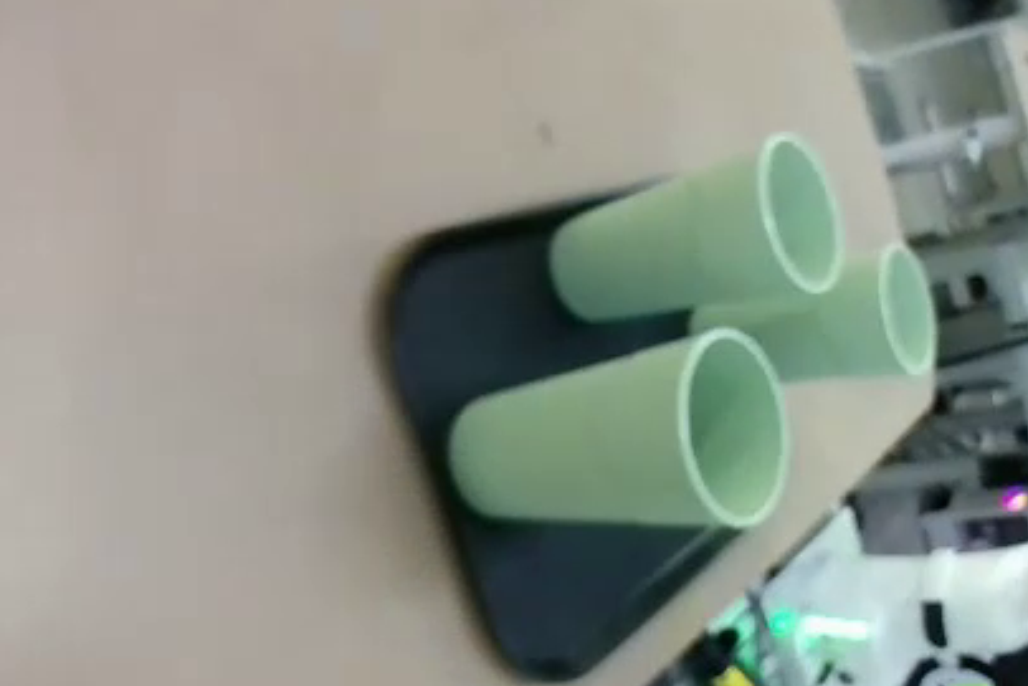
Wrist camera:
Given a 30 mm finger opening, is the pale green cup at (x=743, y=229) too wide? Yes.
So in this shot, is the black tray at (x=479, y=325) right or left of the pale green cup? Left.
